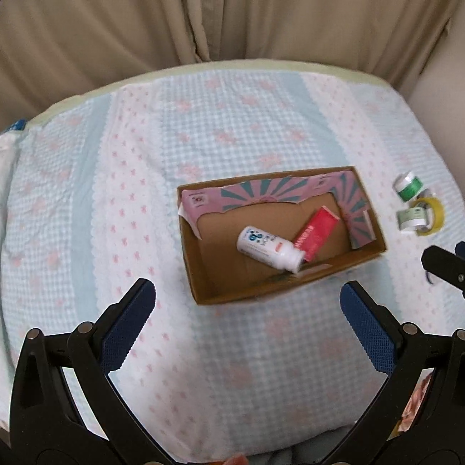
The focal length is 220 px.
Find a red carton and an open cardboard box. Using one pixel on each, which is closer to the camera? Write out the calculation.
Red carton: pixel (315, 233), depth: about 37.3 cm
Open cardboard box: pixel (283, 285), depth: about 28.4 cm
Depths: 28.4 < 37.3
Closer to the camera: open cardboard box
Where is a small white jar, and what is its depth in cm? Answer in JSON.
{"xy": [411, 218], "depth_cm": 40.5}
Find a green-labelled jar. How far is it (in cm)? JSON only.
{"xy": [408, 185], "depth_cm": 43.4}
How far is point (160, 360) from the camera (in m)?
0.302
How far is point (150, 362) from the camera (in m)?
0.298
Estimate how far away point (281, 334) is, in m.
0.342
